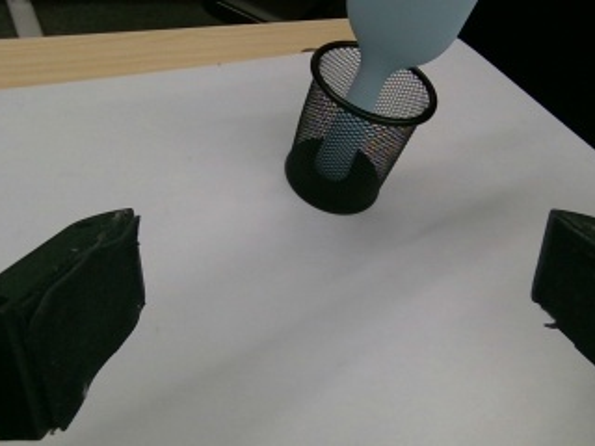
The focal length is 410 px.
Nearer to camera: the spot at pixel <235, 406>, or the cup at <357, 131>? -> The spot at pixel <235, 406>.
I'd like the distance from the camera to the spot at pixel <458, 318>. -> 0.292 meters.
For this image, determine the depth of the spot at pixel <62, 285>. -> 0.063 meters.
